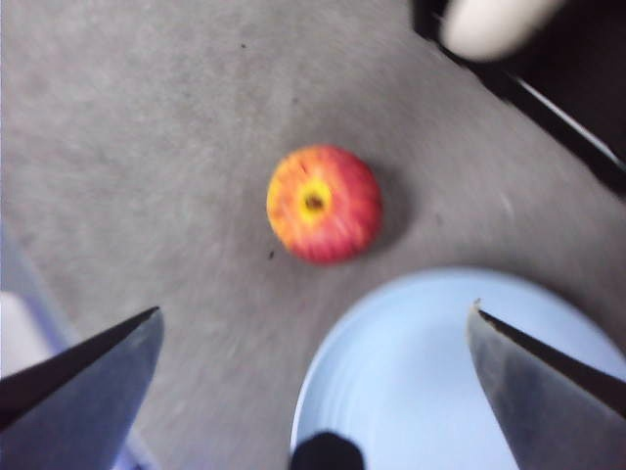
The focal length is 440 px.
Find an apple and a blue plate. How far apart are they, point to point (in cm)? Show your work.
Apple: pixel (325, 206), depth ≈ 25.3 cm
Blue plate: pixel (392, 384), depth ≈ 28.1 cm
Gap in the image plane ≈ 12.0 cm
Depth gap = 28.1 - 25.3 = 2.8 cm
Total distance = sqrt(gap in the image plane^2 + depth gap^2) = sqrt(12.0^2 + 2.8^2) = 12.3 cm
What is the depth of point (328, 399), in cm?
27.9
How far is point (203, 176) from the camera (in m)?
0.343
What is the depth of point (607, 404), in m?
0.081
